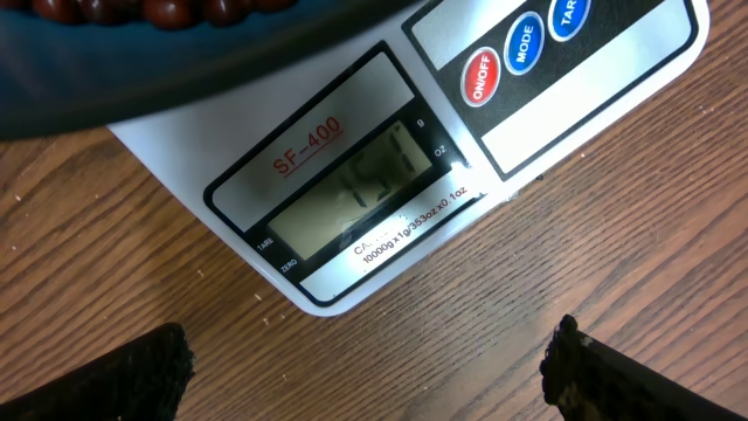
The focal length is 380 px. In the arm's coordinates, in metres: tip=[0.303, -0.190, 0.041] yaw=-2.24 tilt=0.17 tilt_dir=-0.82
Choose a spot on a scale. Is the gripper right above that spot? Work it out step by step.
Scale: pixel (339, 163)
Spot straight below the gripper: (370, 283)
Gap right in the image: about -0.010 m
Gap up in the image: about 0.042 m
Image right, in the arm's axes = (cos(yaw), sin(yaw)) = (cos(-2.24), sin(-2.24)) = (-0.620, -0.784)
Image up, in the arm's axes = (-sin(yaw), cos(yaw)) = (0.784, -0.620)
Move = gap right * image right + gap up * image up = -0.010 * (-0.620, -0.784) + 0.042 * (0.784, -0.620) = (0.039, -0.018) m
Target = tip + move = (0.303, -0.190) + (0.039, -0.018) = (0.342, -0.208) m
Distance to move = sqrt(0.039^2 + (-0.018)^2) = 0.043 m
Lined up (within 0.02 m)? 0.043 >= 0.02, so no
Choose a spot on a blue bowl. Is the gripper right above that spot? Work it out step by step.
Blue bowl: pixel (89, 75)
Spot straight below the gripper: (370, 283)
Gap right in the image: about -0.075 m
Gap up in the image: about 0.066 m
Image right, in the arm's axes = (cos(yaw), sin(yaw)) = (cos(-2.24), sin(-2.24)) = (-0.620, -0.784)
Image up, in the arm's axes = (-sin(yaw), cos(yaw)) = (0.784, -0.620)
Move = gap right * image right + gap up * image up = -0.075 * (-0.620, -0.784) + 0.066 * (0.784, -0.620) = (0.098, 0.018) m
Target = tip + move = (0.303, -0.190) + (0.098, 0.018) = (0.401, -0.172) m
Distance to move = sqrt(0.098^2 + 0.018^2) = 0.100 m
Lined up (within 0.02 m)? 0.100 >= 0.02, so no
